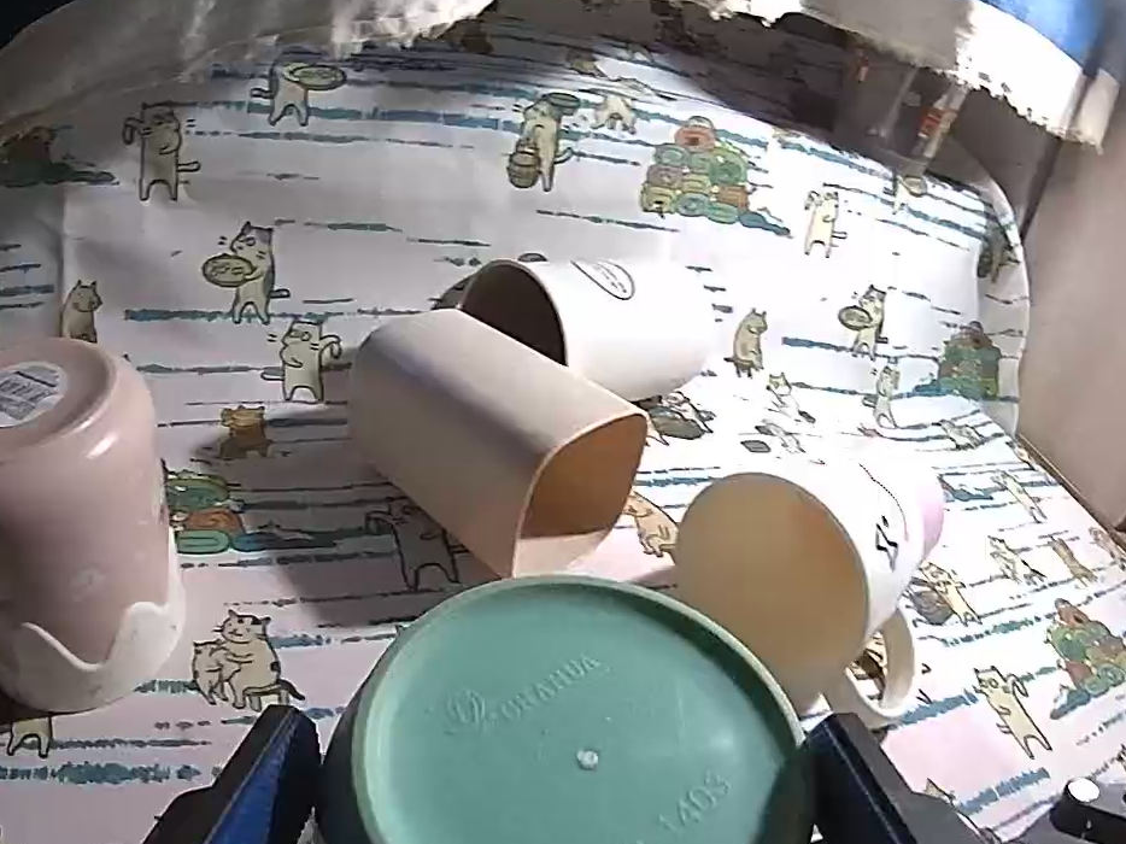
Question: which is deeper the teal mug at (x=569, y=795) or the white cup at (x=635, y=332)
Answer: The more distant is the white cup.

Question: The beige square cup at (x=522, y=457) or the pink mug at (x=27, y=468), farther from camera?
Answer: The beige square cup is deeper.

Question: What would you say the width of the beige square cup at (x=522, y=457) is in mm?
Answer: Maybe 72 millimeters.

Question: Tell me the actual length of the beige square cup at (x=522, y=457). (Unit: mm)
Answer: Best guess, 123 millimeters.

